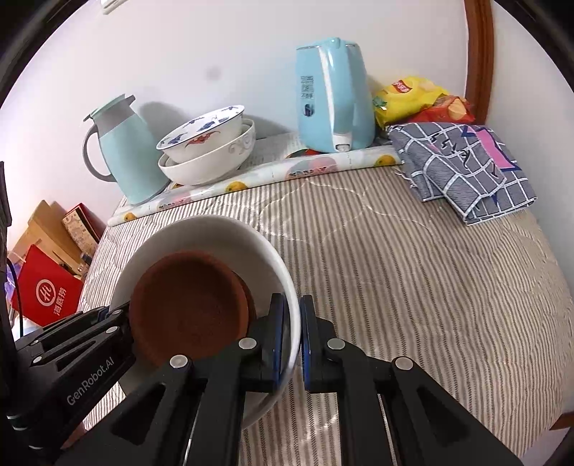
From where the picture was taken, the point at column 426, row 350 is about 16.8 centimeters away.
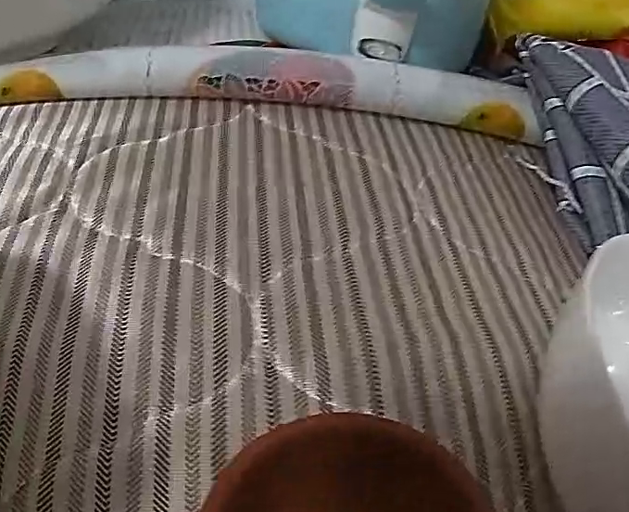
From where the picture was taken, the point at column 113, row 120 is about 26.4 centimeters away.
